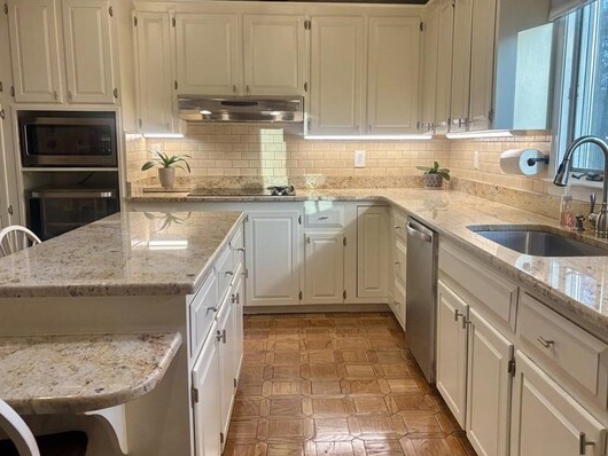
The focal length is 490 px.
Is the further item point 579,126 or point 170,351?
point 579,126

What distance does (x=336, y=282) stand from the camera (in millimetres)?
3753

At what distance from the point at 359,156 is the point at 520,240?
6.96 feet

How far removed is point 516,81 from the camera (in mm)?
2496

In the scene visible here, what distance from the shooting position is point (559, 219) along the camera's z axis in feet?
7.63

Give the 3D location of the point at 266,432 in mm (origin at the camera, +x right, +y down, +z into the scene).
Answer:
(-169, 937, 2266)

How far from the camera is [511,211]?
108 inches

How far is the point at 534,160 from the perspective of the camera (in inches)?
98.9

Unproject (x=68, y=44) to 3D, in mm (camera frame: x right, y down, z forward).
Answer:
(-1661, -1301, 3511)

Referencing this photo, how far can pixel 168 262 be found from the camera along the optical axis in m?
1.55

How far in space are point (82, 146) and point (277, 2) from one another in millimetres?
1797

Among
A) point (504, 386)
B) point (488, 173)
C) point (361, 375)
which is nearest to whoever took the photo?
point (504, 386)

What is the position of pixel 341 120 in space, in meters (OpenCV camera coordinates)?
(0.30, -0.86, 3.90)

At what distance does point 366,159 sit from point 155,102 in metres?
1.78

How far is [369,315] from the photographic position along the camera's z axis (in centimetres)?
380

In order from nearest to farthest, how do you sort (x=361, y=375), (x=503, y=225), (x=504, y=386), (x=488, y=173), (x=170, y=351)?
(x=170, y=351), (x=504, y=386), (x=503, y=225), (x=361, y=375), (x=488, y=173)

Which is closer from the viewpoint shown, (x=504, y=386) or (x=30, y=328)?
(x=30, y=328)

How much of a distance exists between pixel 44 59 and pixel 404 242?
2822mm

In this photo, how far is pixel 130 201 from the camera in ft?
12.0

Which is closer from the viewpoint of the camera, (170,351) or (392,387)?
(170,351)

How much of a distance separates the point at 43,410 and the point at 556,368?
4.01 feet

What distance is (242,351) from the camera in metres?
2.88

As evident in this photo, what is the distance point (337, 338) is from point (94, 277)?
222cm
